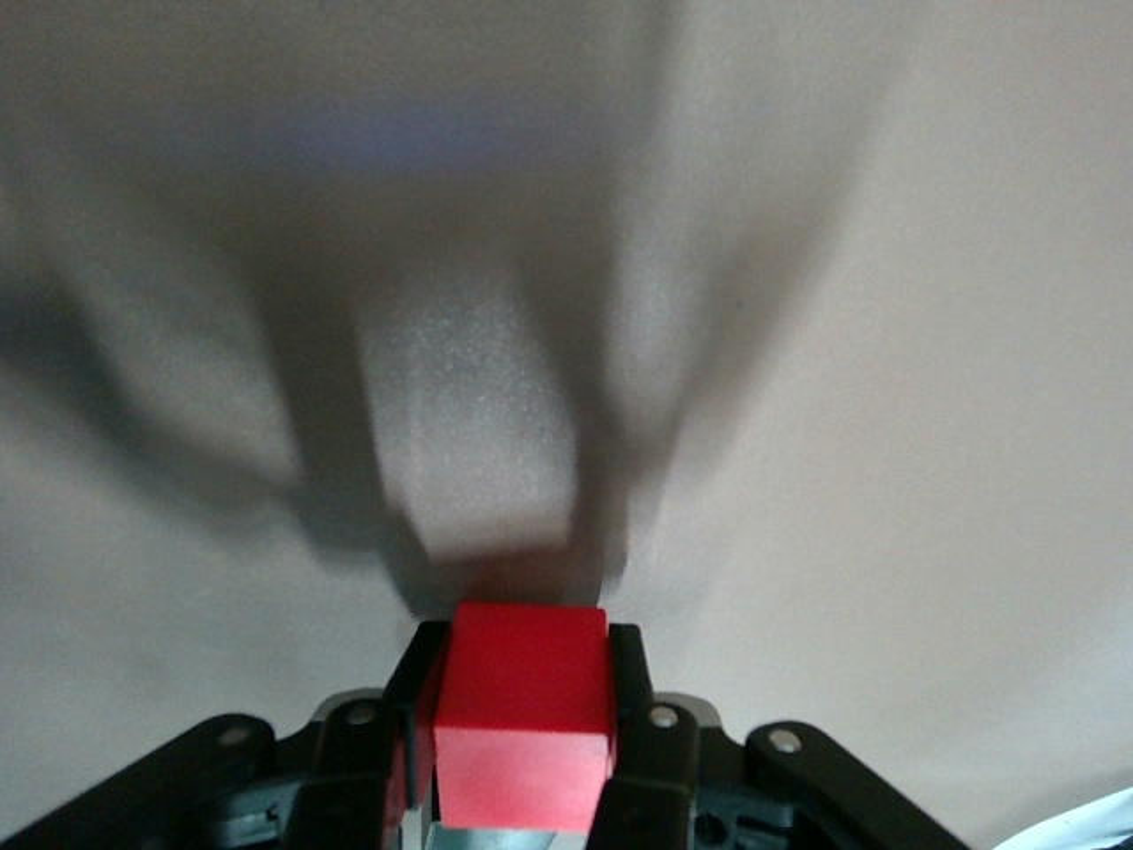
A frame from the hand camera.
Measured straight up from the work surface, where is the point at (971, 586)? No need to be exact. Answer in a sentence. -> It's 0 in up.
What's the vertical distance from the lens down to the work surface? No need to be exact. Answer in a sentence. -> It's 4 in up.
